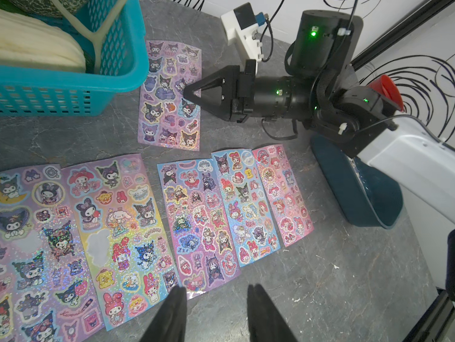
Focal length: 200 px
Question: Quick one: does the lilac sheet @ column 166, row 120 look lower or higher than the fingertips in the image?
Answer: Higher.

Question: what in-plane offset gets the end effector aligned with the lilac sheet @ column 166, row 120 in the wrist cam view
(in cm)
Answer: 7.3 cm left, 2.3 cm up.

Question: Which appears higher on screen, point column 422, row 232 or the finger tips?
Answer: Point column 422, row 232.

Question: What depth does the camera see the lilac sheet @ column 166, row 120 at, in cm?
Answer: Approximately 30.4 cm.

